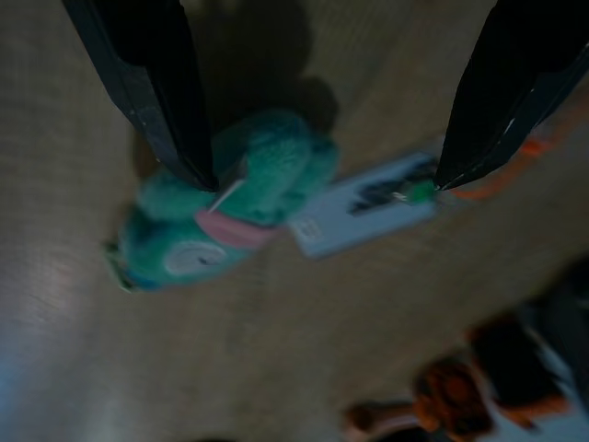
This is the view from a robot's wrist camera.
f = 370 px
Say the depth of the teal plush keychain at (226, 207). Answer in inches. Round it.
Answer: 5
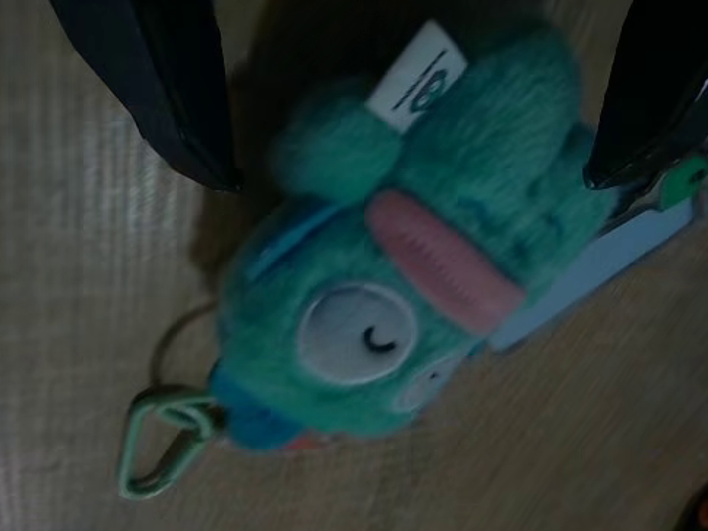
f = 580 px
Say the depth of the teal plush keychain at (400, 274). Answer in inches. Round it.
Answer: 4
